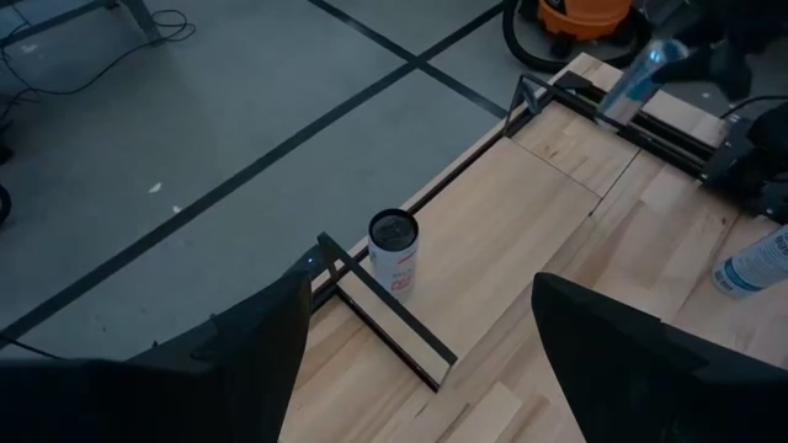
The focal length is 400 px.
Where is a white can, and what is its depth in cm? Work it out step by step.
Position in the image: (392, 225)
Edges: (369, 252), (416, 252)
Size in pixels = 416 − 369 = 47 px
True size ≈ 5.1 cm
Distance = focal length × true size / size in pixels = 400 × 5.1 / 47 = 43.4 cm
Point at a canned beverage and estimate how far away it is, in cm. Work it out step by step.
Position in the image: (635, 87)
Edges: (629, 67), (657, 91)
Size in pixels = √((657 − 629)² + (91 − 67)²) = 37 px
True size ≈ 5.1 cm
Distance = focal length × true size / size in pixels = 400 × 5.1 / 37 = 55.1 cm
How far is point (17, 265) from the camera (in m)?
1.542
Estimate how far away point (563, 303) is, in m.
0.092
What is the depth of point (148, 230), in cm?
163.3
